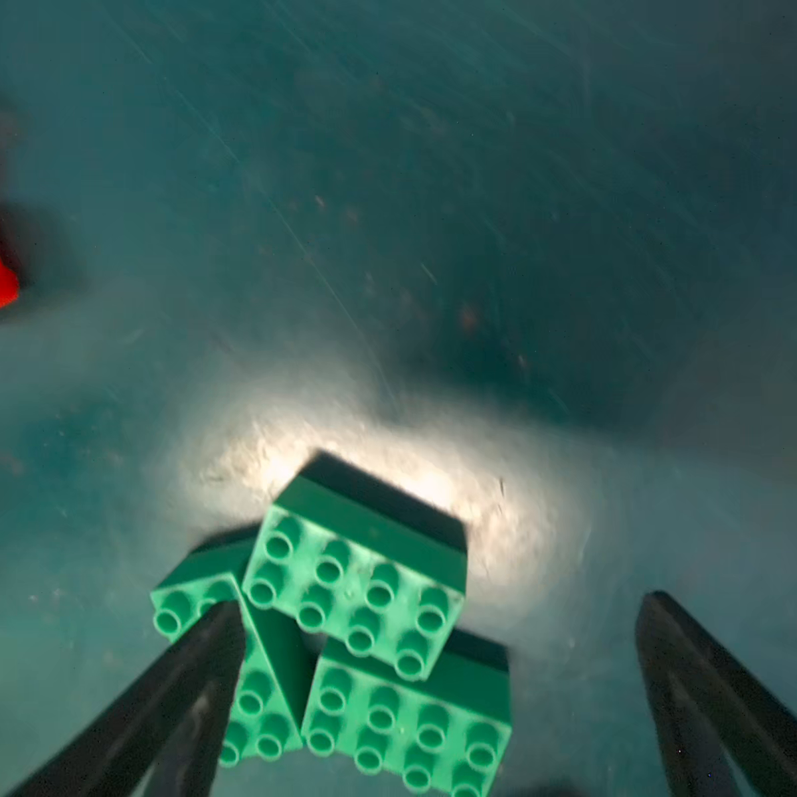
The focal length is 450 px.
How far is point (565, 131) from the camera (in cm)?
12.0
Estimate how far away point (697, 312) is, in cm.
12.5
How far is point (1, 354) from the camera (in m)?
0.154
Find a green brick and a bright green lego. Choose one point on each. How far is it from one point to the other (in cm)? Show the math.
Green brick: at (272, 687), depth ≈ 14.9 cm
Bright green lego: at (370, 582), depth ≈ 12.9 cm
Offset across the image ≈ 5.4 cm
Depth offset = 14.9 - 12.9 = 2.0 cm
Total distance = √(offset across the image² + depth offset²) = √(5.4² + 2.0²) = 5.8 cm
